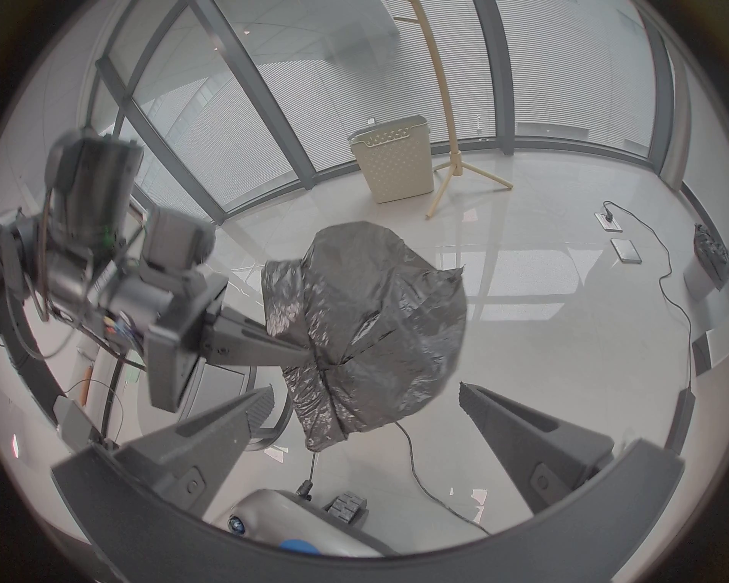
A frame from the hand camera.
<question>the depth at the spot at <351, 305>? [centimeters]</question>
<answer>14.7</answer>
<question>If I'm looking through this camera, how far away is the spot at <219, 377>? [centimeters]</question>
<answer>36.4</answer>
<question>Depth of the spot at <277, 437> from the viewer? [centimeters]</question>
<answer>52.4</answer>
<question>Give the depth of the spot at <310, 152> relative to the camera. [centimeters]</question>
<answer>134.9</answer>
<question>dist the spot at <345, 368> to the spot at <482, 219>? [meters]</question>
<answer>0.843</answer>
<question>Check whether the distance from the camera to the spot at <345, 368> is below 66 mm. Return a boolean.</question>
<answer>False</answer>
